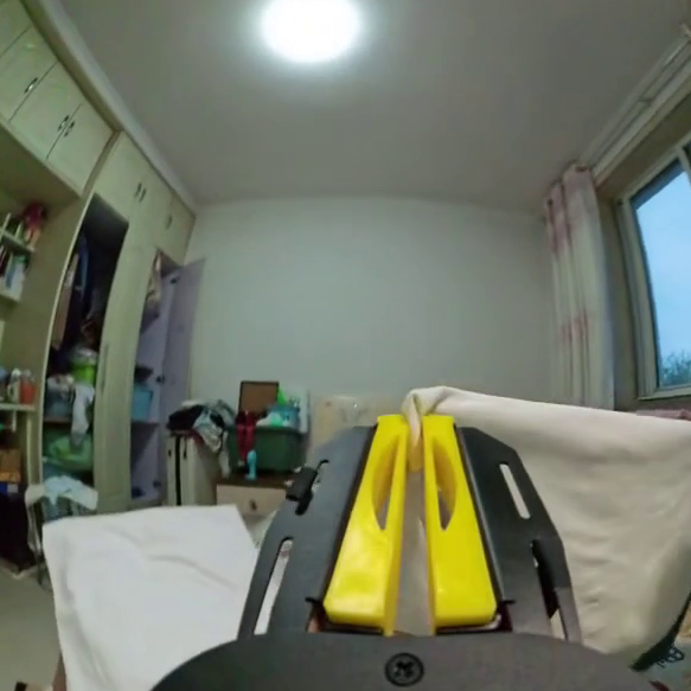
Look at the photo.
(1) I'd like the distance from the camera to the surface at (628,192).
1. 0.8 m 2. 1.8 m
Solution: 2. 1.8 m
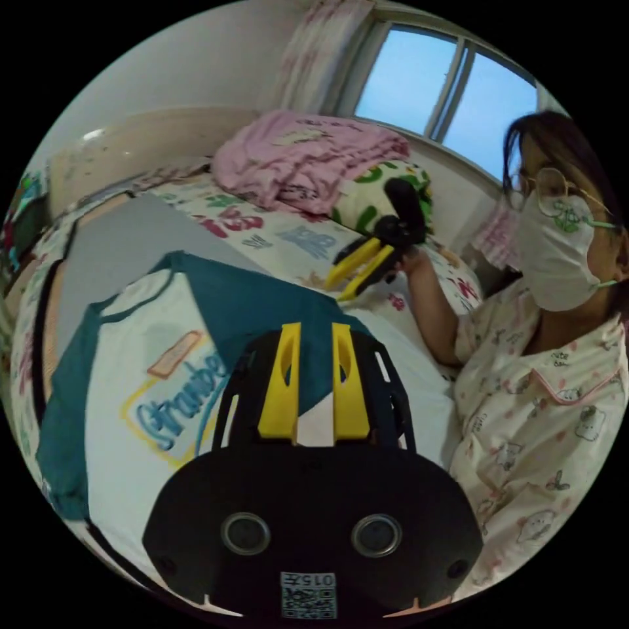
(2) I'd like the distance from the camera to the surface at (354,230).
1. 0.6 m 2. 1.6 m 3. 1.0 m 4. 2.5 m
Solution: 1. 0.6 m
